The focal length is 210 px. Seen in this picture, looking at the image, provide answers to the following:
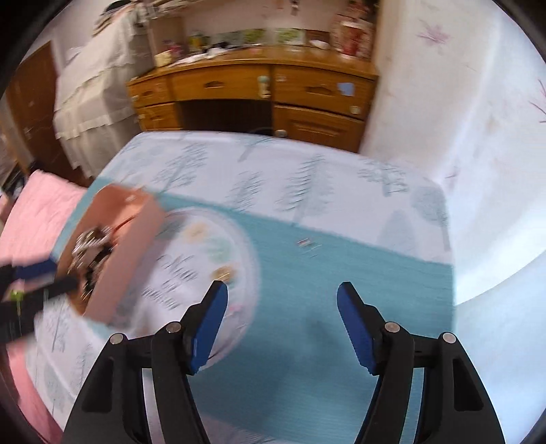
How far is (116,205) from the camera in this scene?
0.250 m

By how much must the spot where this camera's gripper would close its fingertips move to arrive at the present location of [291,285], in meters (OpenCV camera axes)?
(0.008, 0.014, 0.072)

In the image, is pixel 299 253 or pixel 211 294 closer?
pixel 211 294

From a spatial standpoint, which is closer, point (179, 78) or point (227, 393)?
point (227, 393)

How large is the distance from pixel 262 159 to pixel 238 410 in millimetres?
316

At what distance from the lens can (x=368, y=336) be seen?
0.071m

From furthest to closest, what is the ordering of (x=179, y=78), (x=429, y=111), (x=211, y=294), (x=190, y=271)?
1. (x=179, y=78)
2. (x=429, y=111)
3. (x=190, y=271)
4. (x=211, y=294)

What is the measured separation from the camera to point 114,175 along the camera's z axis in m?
0.309

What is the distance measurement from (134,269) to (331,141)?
0.770 metres

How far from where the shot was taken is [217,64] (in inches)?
21.99

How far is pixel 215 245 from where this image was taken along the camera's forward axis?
226 millimetres

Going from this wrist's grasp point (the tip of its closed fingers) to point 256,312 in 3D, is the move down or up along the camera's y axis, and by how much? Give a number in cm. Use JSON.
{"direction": "down", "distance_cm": 3.8}

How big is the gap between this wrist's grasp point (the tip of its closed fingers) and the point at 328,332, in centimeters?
8.4

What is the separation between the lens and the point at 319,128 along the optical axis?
2.337 feet

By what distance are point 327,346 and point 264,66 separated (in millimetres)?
783

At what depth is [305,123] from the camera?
2.336 ft

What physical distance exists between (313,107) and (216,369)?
780 millimetres

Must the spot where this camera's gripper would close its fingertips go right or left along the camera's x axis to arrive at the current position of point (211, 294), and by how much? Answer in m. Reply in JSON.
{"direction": "left", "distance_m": 0.036}

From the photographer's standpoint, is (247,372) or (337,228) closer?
(247,372)

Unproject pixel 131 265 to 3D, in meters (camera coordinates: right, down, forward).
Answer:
(-0.171, 0.035, 0.191)

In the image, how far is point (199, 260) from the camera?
216 mm

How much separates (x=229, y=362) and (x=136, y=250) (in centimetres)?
15.8

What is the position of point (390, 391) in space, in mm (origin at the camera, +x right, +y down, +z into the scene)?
(32, 47, 43)

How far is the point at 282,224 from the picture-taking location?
238mm

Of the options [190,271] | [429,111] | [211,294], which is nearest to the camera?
[211,294]

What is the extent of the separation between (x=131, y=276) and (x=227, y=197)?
158 mm

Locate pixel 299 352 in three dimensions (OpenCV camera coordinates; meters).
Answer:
(0.016, 0.107, 0.168)
